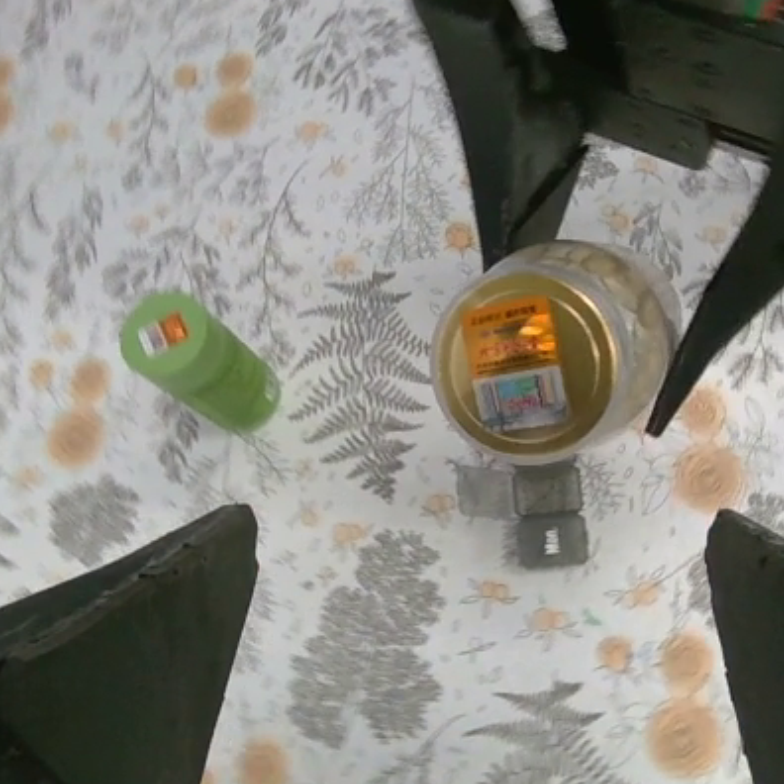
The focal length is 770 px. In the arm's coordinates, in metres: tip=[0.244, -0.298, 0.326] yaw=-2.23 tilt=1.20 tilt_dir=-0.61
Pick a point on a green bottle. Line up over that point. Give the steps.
Green bottle: at (177, 343)
Spot straight below the gripper: (552, 637)
Error right in the image ≈ -0.188 m
Error up in the image ≈ 0.141 m
Image right, in the arm's axes = (cos(yaw), sin(yaw)) = (cos(-2.23), sin(-2.23)) = (-0.612, -0.790)
Image up, in the arm's axes = (-sin(yaw), cos(yaw)) = (0.790, -0.612)
Move = error right * image right + error up * image up = -0.188 * (-0.612, -0.790) + 0.141 * (0.790, -0.612) = (0.226, 0.062) m
Target = tip + move = (0.244, -0.298) + (0.226, 0.062) = (0.470, -0.236) m
Distance to move = sqrt(0.226^2 + 0.062^2) = 0.234 m
Already lined up (within 0.02 m)? 0.234 >= 0.02, so no
